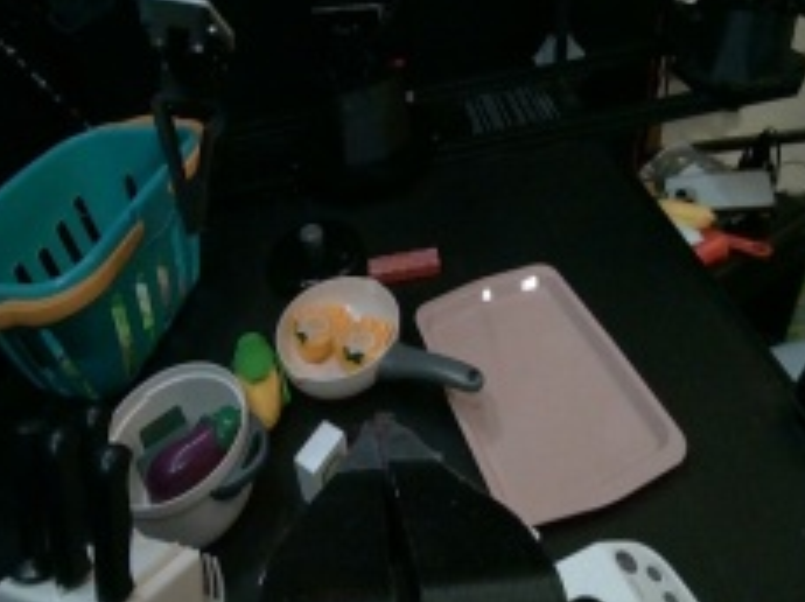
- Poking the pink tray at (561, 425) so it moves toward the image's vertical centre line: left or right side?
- right
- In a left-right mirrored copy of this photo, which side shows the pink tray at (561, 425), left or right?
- left
